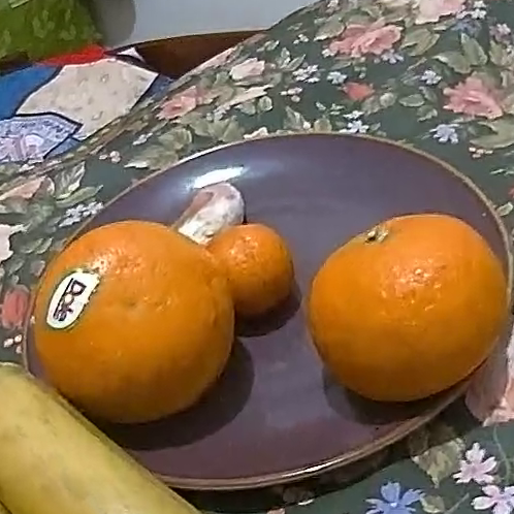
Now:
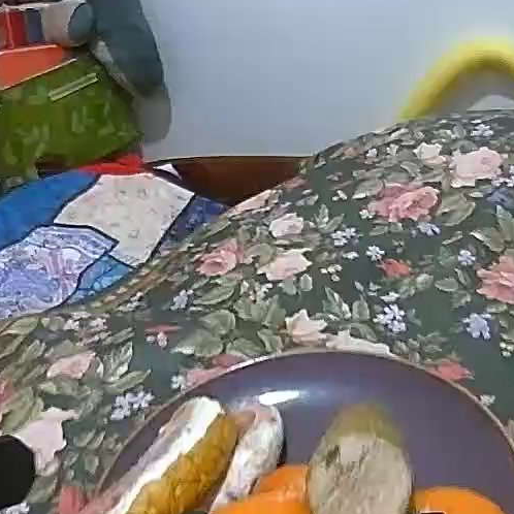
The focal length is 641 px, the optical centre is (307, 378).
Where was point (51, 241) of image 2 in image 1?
[14, 131]
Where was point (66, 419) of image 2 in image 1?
[14, 232]
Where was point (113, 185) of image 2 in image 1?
[75, 73]
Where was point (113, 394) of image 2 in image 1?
[63, 208]
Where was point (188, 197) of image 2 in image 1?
[151, 78]
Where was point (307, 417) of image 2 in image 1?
[263, 197]
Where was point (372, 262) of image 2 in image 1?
[333, 85]
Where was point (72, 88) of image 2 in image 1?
out of view
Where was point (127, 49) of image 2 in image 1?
out of view
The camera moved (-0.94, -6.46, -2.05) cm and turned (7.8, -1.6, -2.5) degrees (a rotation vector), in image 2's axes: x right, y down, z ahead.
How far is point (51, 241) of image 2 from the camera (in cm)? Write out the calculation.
Same point in image 1: (14, 131)
Lens distortion: too large to triangulate
Depth by eye ≈ 95.0 cm
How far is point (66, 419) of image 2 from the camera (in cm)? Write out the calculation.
Same point in image 1: (14, 232)
Lens distortion: too large to triangulate
Depth by eye ≈ 34.4 cm
